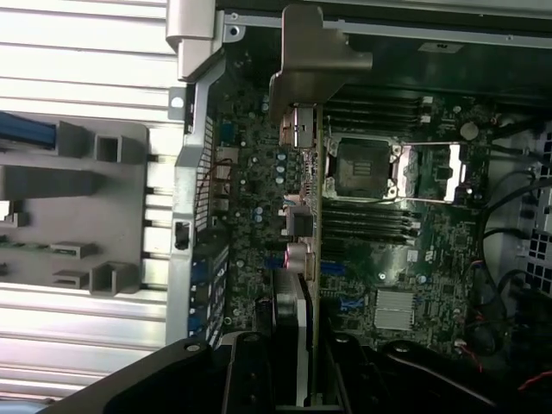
**Question:** What's the distance between the CPU socket at pixel [366, 165] and point [524, 159] (m)? Answer in a sentence.
**Answer:** The 3D distance between the CPU socket at pixel [366, 165] and point [524, 159] comes to 0.188 meters.

**Question:** Is the separation between the CPU socket at pixel [366, 165] and the camera under 0.5 meters? (yes/no)
**Answer:** Yes

**Question:** What's the depth to point [332, 130] (m)? Tell me briefly.
**Answer:** In camera coordinates, point [332, 130] has a depth of 0.380 meters.

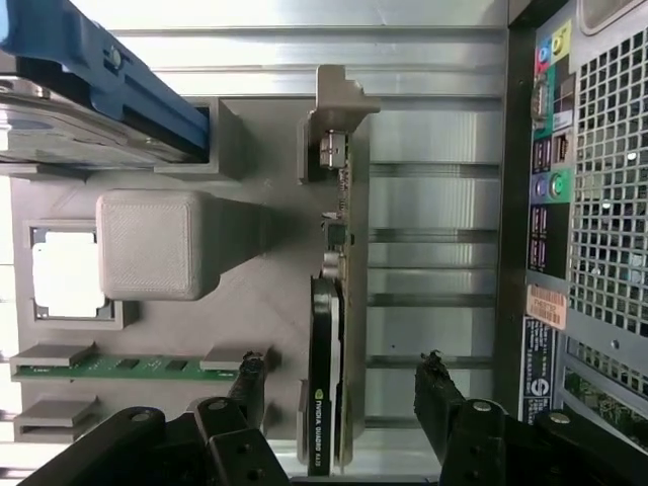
**Question:** What's the distance between the cpu at pixel [66, 274] and the grey block at pixel [153, 243] (m)? Answer in a sentence.
**Answer:** The 3D distance between the cpu at pixel [66, 274] and the grey block at pixel [153, 243] comes to 0.167 meters.

**Question:** Is the separation between the gpu at pixel [326, 334] and the camera under 0.1 meters? (yes/no)
**Answer:** No

**Question:** What's the depth to the grey block at pixel [153, 243] (m)? Answer in a sentence.
**Answer:** In camera coordinates, the grey block at pixel [153, 243] has a depth of 0.099 meters.

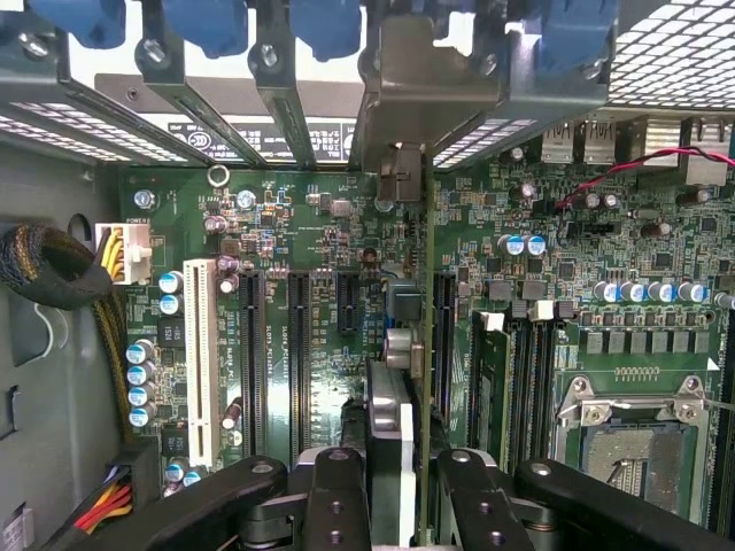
**Question:** What's the distance between the gpu at pixel [392, 418] and point [510, 86] (m)? Answer in a sentence.
**Answer:** The 3D distance between the gpu at pixel [392, 418] and point [510, 86] comes to 0.088 meters.

**Question:** Is the separation between the empty processor socket at pixel [633, 442] and the camera under 0.1 meters? (yes/no)
**Answer:** No

**Question:** What's the depth to the gpu at pixel [392, 418] (m)? Answer in a sentence.
**Answer:** In camera coordinates, the gpu at pixel [392, 418] has a depth of 0.126 meters.

